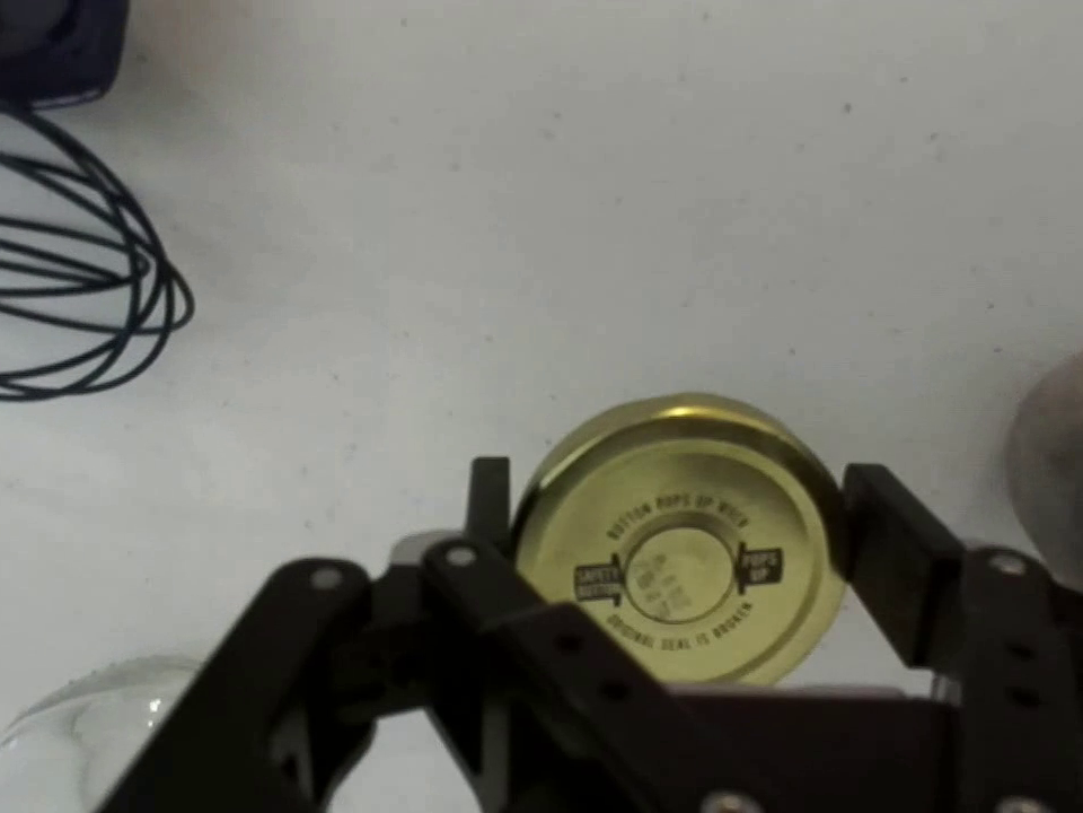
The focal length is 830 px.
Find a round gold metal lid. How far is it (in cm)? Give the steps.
Position in the image: (676, 523)
Opposite edges: (564, 440), (827, 628)
Apparent size = √((827 - 564)² + (628 - 440)²) = 323 px
True size ≈ 6.6 cm
Depth = focal length · true size / apparent size = 830 · 6.6 / 323 = 17.0 cm
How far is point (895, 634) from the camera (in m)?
0.141
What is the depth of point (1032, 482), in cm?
16.1
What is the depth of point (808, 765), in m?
0.085
